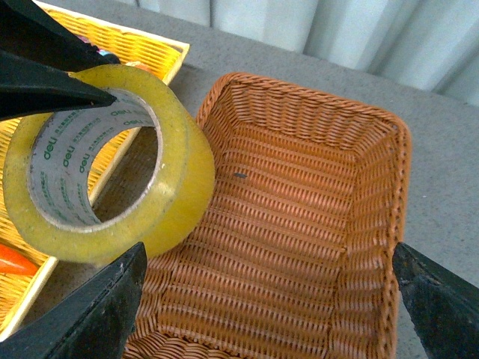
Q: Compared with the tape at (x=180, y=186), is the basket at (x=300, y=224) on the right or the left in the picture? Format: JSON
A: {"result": "right"}
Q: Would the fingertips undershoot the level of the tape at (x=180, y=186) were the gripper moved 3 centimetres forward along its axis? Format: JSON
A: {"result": true}
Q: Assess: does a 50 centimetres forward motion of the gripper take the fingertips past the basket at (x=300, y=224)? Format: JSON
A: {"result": true}
